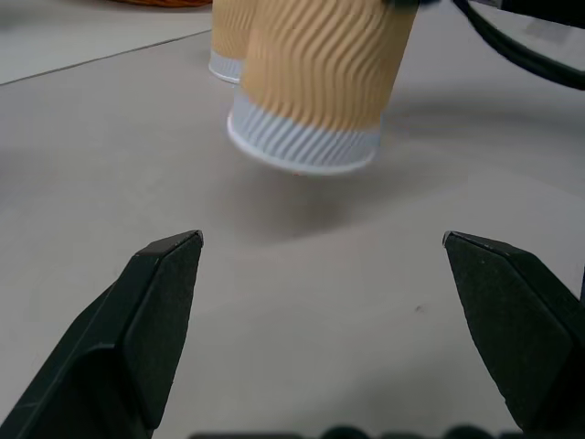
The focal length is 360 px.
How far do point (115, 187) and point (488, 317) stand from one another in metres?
0.19

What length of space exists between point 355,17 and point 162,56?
0.26 meters

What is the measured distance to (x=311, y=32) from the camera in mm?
135

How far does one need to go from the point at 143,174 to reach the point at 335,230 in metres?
0.12

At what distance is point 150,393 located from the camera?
65mm

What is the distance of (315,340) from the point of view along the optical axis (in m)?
0.14

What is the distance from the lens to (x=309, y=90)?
143 mm

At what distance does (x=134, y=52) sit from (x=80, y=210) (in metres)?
0.22

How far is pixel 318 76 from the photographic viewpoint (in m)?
0.14

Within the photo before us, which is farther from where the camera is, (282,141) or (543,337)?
(282,141)

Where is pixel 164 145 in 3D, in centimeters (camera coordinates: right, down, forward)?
(-8.2, -4.8, 23.4)

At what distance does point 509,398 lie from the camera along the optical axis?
73mm

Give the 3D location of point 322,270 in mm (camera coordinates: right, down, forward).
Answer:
(14, 23, 171)

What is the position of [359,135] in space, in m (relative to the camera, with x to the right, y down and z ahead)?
(0.030, -0.038, 0.161)

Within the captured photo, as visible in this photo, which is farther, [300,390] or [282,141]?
[282,141]

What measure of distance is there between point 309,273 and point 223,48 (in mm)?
230

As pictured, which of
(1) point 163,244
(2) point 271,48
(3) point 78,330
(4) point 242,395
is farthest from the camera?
(2) point 271,48

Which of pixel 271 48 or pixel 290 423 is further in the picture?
pixel 271 48

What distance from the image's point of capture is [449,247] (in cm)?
10.1

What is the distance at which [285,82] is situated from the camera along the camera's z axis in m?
0.14

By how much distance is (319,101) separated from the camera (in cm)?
14.6

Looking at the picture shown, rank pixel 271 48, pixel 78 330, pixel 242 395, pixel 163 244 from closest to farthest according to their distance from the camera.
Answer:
pixel 78 330
pixel 163 244
pixel 242 395
pixel 271 48

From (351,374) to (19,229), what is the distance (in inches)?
6.51
